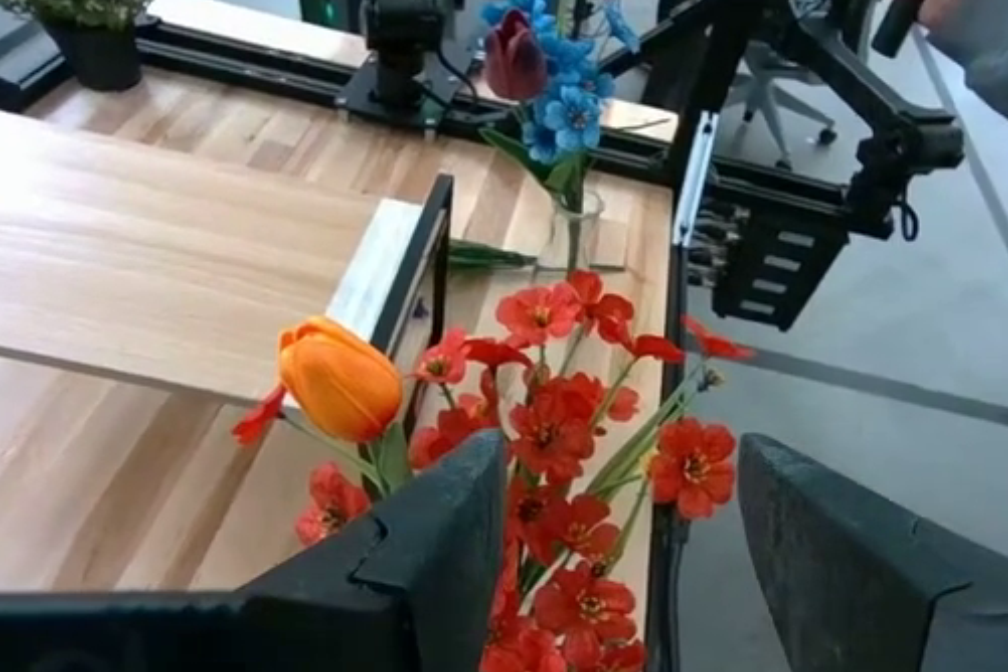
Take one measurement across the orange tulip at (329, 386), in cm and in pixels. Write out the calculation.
True size ≈ 2.9 cm
Opposite edges: (304, 412), (369, 346)
Apparent size = √((369 − 304)² + (412 − 346)²) = 93 px
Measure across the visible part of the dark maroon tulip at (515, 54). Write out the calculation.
True size ≈ 3.6 cm
Opposite edges: (485, 54), (544, 54)
Apparent size = 544 − 485 = 59 px
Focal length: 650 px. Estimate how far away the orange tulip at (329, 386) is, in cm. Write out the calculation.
Depth = focal length × true size / apparent size = 650 × 2.9 / 93 = 20.3 cm
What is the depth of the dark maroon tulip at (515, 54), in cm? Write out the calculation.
Depth = focal length × true size / apparent size = 650 × 3.6 / 59 = 39.7 cm
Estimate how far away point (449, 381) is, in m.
0.235
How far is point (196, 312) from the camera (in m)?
0.396
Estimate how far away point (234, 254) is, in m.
0.430
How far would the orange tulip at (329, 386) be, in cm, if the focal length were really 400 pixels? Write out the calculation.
Depth = focal length × true size / apparent size = 400 × 2.9 / 93 = 12.5 cm
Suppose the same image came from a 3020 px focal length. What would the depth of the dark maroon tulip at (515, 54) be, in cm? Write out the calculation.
Depth = focal length × true size / apparent size = 3020 × 3.6 / 59 = 184.3 cm
